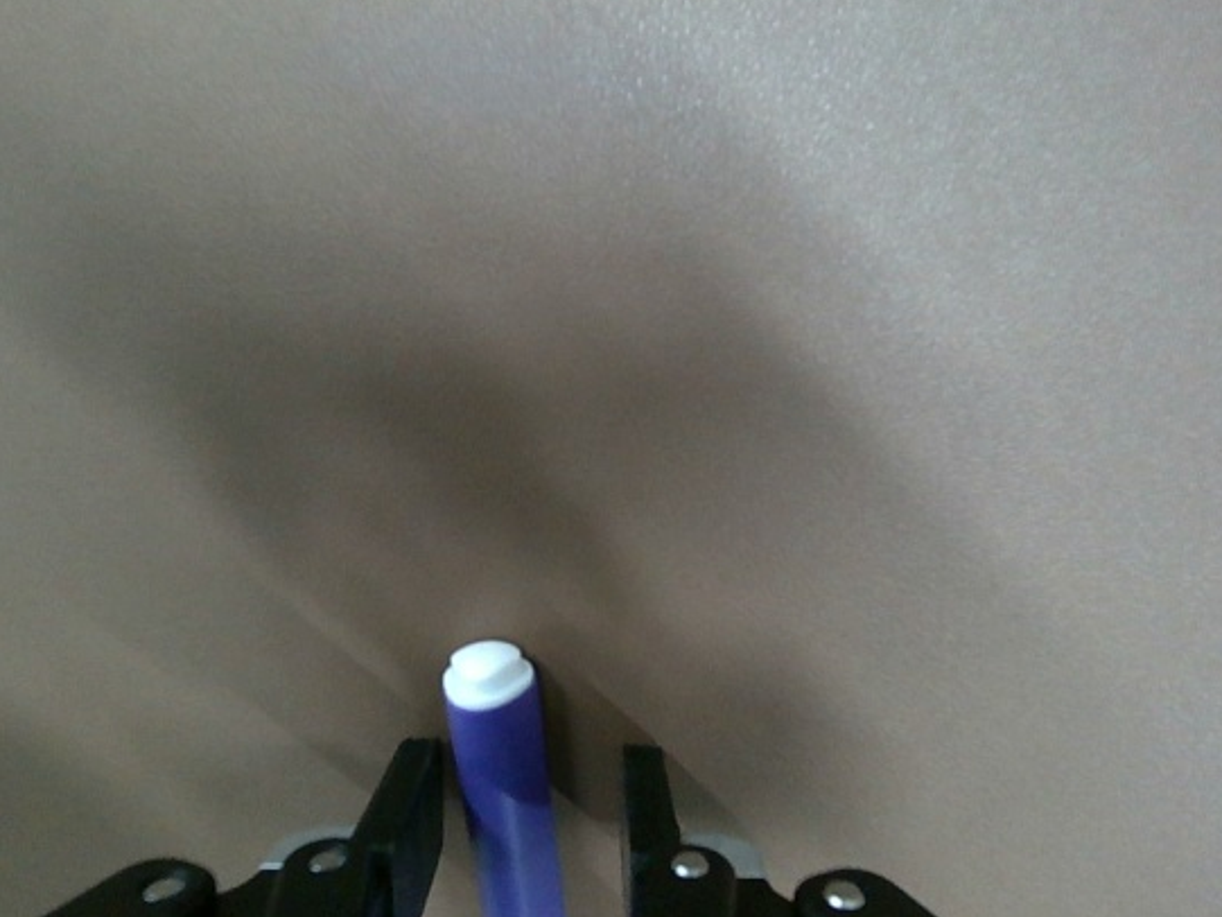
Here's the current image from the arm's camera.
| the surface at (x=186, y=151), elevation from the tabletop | 0 mm |
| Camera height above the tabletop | 128 mm |
